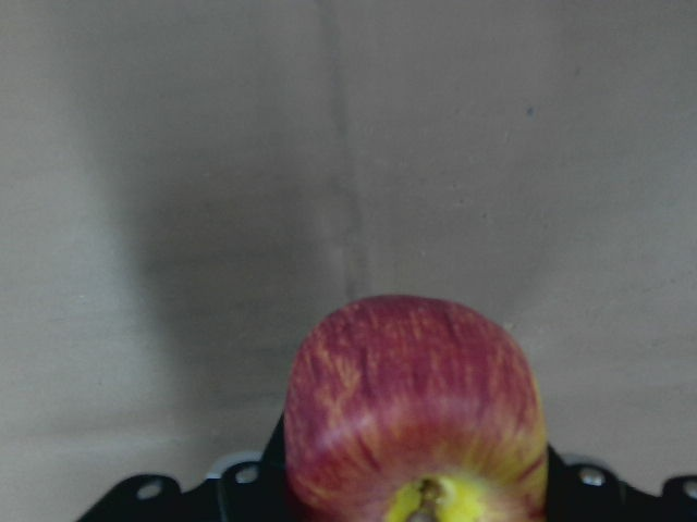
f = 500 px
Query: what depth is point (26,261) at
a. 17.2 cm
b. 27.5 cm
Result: a
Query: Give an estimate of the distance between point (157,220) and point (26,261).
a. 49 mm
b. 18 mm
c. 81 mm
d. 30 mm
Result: a
